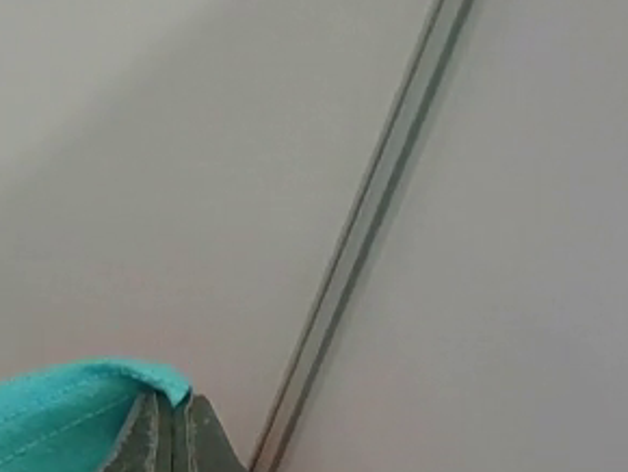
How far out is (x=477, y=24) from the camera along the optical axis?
70.7 centimetres

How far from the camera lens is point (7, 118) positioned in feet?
2.12

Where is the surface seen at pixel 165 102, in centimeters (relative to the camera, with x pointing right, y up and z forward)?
(-11.9, 10.6, 67.5)

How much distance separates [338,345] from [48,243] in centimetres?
28.2

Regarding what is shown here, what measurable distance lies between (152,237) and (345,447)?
0.815 ft

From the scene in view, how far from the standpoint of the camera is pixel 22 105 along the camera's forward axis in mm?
644

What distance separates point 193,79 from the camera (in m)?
0.67

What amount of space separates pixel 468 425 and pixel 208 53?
339 mm

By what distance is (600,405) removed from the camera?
0.50 metres

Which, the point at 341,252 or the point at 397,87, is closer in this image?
the point at 397,87

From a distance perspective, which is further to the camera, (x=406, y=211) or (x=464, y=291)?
(x=406, y=211)

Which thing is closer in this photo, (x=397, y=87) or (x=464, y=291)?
(x=464, y=291)

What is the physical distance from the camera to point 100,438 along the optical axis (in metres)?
0.17

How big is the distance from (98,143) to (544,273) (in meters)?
0.35

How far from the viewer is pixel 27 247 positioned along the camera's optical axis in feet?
2.29

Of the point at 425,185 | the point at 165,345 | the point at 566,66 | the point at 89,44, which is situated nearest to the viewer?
the point at 566,66

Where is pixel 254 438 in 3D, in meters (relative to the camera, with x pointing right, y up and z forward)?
(-0.062, -0.208, 0.859)

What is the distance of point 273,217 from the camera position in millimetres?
749

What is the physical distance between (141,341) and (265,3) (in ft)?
1.05

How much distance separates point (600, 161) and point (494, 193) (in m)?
0.10

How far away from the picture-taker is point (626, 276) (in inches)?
19.79

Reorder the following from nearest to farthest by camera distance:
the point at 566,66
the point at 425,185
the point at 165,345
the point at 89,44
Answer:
the point at 566,66 < the point at 89,44 < the point at 425,185 < the point at 165,345

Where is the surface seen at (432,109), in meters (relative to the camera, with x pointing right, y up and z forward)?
(0.096, 0.105, 0.742)
